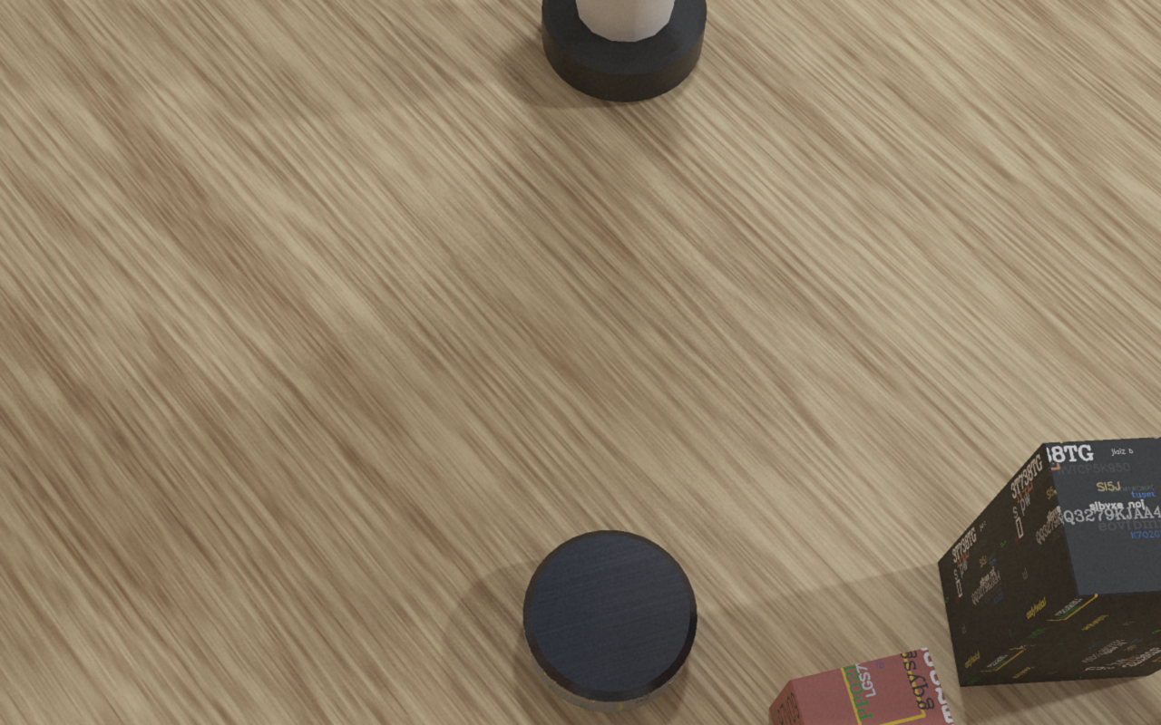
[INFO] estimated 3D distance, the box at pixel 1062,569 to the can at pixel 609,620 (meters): 0.22
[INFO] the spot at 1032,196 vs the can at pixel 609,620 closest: can at pixel 609,620
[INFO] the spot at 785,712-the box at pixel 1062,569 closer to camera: box at pixel 1062,569
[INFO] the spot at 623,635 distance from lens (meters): 0.65
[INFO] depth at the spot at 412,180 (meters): 0.80
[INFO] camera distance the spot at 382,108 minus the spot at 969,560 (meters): 0.17
